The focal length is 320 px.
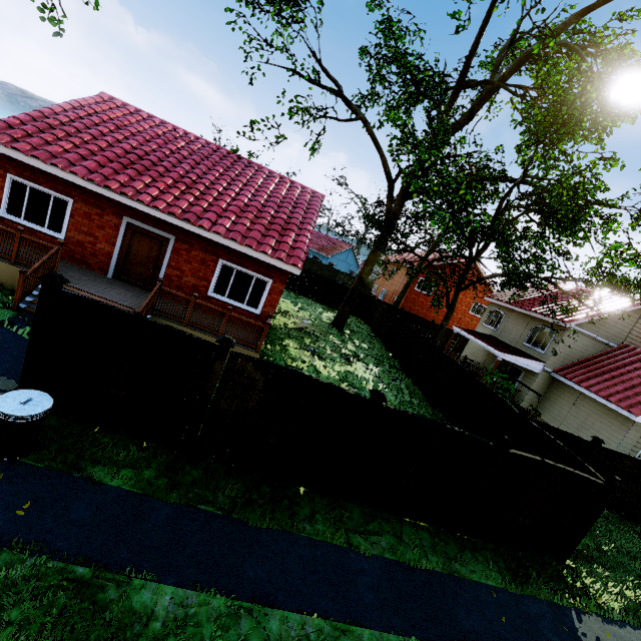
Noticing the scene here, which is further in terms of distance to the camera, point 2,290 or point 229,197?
point 229,197

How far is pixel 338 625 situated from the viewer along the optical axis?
4625mm

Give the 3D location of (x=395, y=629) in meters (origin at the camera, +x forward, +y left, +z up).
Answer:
(4.89, -1.14, -4.71)

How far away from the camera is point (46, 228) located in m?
10.8

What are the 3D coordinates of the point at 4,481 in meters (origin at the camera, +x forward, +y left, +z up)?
(4.61, 4.54, -2.31)

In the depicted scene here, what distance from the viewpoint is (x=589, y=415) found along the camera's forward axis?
57.9 feet

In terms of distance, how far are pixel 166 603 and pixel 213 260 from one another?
31.4 ft

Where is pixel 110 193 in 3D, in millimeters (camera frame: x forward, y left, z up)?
(10125, 6629, 4003)

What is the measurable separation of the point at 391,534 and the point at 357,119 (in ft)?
62.2

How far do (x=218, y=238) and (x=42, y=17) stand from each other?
10990 millimetres

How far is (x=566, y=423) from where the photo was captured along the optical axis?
18.7 m

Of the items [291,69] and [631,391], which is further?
[631,391]

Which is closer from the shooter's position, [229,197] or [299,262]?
[299,262]

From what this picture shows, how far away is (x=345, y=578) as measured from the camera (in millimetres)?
5336

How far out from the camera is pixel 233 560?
16.0 ft

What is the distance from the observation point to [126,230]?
11.0m

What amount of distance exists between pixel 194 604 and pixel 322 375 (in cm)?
887

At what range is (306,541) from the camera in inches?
224

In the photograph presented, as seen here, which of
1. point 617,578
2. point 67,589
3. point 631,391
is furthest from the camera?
point 631,391

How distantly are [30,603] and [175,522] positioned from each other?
1796 mm

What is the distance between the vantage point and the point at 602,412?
17.1 meters

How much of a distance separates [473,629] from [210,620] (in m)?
4.42

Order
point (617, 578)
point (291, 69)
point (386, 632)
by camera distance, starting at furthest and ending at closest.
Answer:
point (291, 69)
point (617, 578)
point (386, 632)
